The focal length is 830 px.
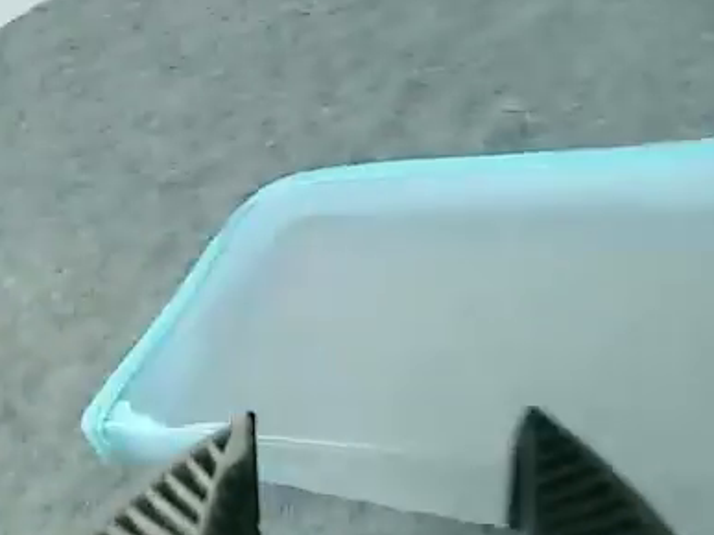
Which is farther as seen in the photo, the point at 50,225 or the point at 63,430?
the point at 50,225

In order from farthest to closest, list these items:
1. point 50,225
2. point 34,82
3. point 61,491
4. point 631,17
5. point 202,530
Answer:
point 34,82
point 50,225
point 631,17
point 61,491
point 202,530

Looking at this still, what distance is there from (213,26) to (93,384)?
191 millimetres

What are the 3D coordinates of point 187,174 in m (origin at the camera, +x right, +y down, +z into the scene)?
(-0.073, -0.040, 0.356)

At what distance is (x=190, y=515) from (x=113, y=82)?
0.344m

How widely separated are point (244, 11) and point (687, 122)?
0.216 m

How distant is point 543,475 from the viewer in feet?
0.354

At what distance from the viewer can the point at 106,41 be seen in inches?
16.82

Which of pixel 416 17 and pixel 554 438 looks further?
pixel 416 17

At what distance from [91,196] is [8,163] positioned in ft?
0.198

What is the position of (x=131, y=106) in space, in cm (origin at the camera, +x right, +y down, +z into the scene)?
(-10.6, -7.6, 39.2)

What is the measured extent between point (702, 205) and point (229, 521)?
16.8cm

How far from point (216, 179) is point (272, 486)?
140 mm

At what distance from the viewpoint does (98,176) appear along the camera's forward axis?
1.222ft

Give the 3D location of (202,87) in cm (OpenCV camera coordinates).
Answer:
(-7.1, -8.3, 38.5)

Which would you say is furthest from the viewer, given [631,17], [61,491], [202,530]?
[631,17]

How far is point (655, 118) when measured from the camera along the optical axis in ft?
0.990

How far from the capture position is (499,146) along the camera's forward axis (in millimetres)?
315

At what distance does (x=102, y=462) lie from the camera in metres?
0.289

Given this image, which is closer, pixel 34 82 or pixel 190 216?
pixel 190 216

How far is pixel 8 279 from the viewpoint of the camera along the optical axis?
0.353 m

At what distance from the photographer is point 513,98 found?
32.7 cm

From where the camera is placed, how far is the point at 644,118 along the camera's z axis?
0.303 meters
